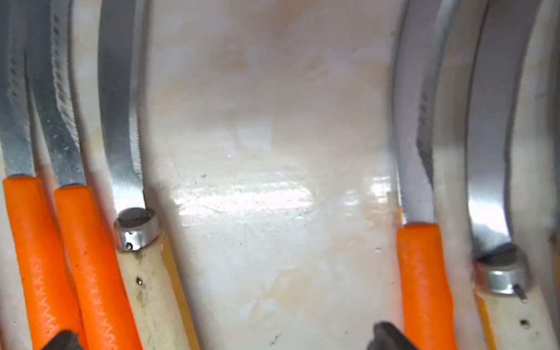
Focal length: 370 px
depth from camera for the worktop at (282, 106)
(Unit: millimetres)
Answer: 138 mm
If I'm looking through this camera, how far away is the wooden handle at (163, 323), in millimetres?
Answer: 149 mm
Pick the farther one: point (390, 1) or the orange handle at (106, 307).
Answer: the orange handle at (106, 307)
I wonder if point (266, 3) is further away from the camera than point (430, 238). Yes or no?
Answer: no
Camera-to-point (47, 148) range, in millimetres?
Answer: 138 mm
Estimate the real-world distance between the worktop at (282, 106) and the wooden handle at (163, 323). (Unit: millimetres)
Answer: 93 mm
